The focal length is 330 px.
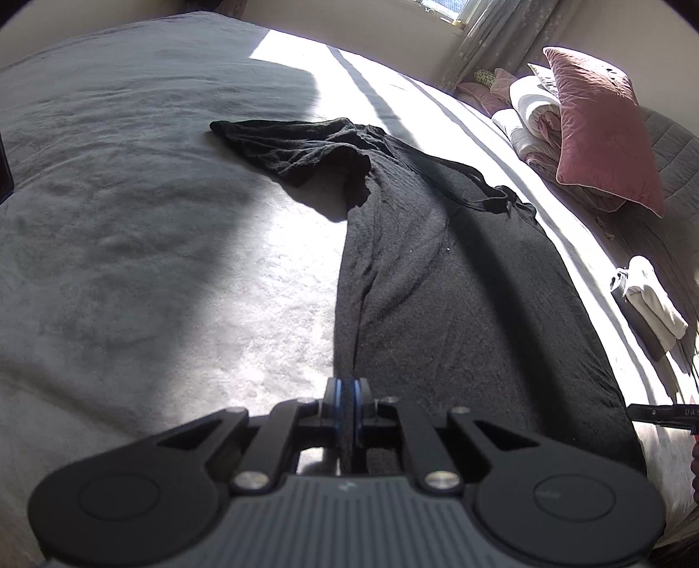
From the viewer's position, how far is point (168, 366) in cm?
13.4

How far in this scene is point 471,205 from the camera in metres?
0.385

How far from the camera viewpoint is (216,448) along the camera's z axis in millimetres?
68

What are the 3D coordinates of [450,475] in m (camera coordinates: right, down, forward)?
(0.021, 0.035, 0.059)

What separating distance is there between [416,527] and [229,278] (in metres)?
0.165

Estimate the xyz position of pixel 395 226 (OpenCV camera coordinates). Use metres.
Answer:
(0.042, -0.071, 0.277)

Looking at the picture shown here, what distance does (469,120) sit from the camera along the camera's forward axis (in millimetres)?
964

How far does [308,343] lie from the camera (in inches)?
6.89

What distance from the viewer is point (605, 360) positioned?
0.957ft

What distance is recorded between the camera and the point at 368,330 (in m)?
0.192

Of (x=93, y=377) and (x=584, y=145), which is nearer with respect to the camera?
(x=93, y=377)

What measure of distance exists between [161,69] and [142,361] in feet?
1.709

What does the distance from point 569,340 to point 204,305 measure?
344 millimetres

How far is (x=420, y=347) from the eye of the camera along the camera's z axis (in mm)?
200

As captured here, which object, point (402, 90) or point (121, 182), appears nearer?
point (121, 182)

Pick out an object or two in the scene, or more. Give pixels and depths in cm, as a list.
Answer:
- black shirt (459, 306): 24.1 cm
- grey bed (131, 219): 17.5 cm

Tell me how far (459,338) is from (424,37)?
2.559 metres
